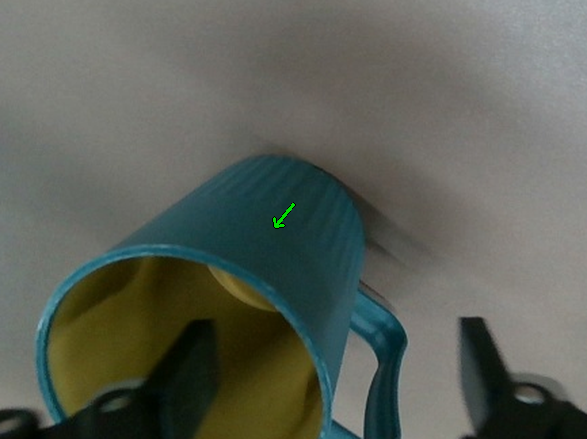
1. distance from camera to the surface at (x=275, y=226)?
about 15.4 cm
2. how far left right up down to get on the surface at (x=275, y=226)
left 1.8 cm; up 3.7 cm
